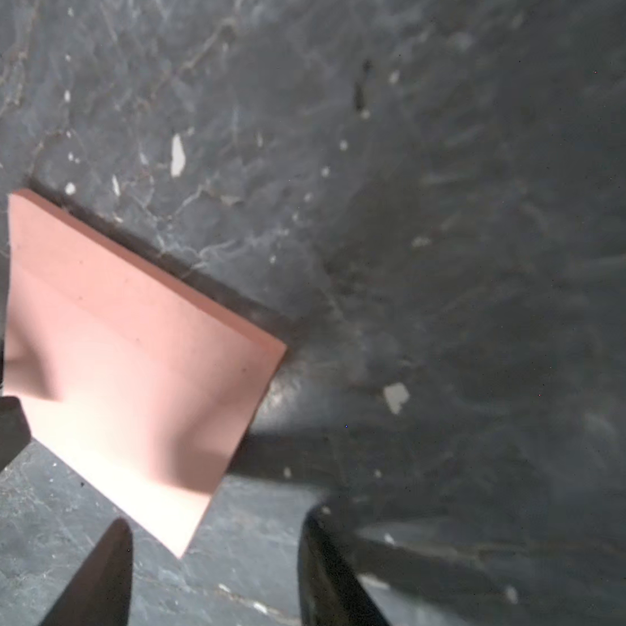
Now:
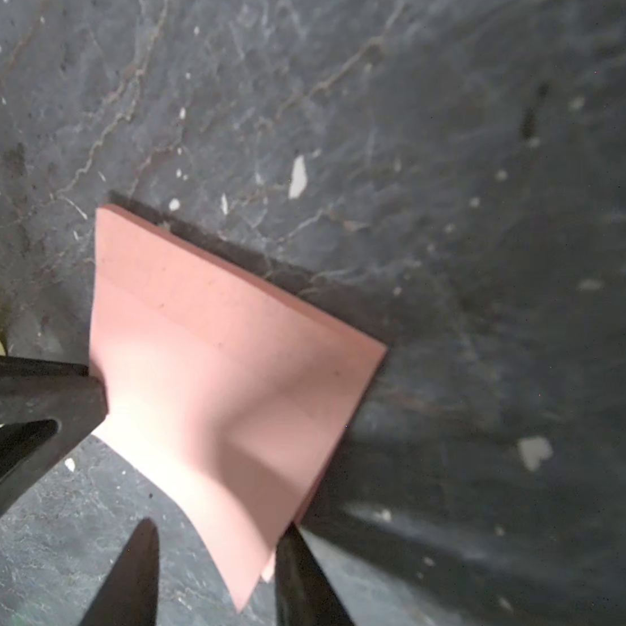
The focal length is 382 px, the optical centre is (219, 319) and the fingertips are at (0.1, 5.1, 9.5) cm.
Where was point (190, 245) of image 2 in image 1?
[89, 229]
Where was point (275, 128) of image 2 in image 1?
[152, 108]
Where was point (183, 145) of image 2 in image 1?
[72, 128]
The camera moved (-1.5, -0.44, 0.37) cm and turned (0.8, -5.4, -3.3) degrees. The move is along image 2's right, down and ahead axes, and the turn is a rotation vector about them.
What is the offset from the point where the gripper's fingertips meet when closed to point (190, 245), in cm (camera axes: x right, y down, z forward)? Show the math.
Same point in image 1: (89, 229)
Lens distortion: small
With the camera's turn undone = (89, 229) rotated by (-0.8, 5.4, 3.3) degrees = (133, 231)
Parallax in x = 133 − 190 = -57 px
Pixels from centre = 133 − 219 = -86 px
Depth = (focal length × move right − pixels from centre × move ahead) / parallax = (382 × (-1.5) − (-86) × 0.37) / (-57) = (-573 − (-31.82)) / (-57) = -541.18 / (-57) = 9.5 cm
Right of the camera = (x − centre x) × depth / focal length = (190 − 219) × 9.5 / 382 = -0.7 cm
Down from the camera = (y − centre y) × depth / focal length = (245 − 319) × 9.5 / 382 = -1.8 cm
Offset = (right, down, depth) − fingertips = (-0.7, -1.8, 9.5) − (0.1, 5.1, 9.5) = (-0.8, -6.9, 0.0) cm
Between the fingers? no
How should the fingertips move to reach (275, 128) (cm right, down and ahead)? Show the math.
Same point in image 1: (152, 108)
Lens distortion: small
With the camera's turn undone = (152, 108) rotated by (-0.8, 5.4, 3.3) degrees = (201, 115)
Parallax in x = 201 − 275 = -74 px
Pixels from centre = 201 − 219 = -18 px
Depth = (focal length × move right − pixels from centre × move ahead) / parallax = (382 × (-1.5) − (-18) × 0.37) / (-74) = (-573 − (-6.66)) / (-74) = -566.34 / (-74) = 7.7 cm
Right of the camera ≈ 1.1 cm
Down from the camera ≈ -3.6 cm
Offset = (right, down, depth) − fingertips = (1.1, -3.6, 7.7) − (0.1, 5.1, 9.5) = (1.0, -8.7, -1.8) cm
Between the fingers? no
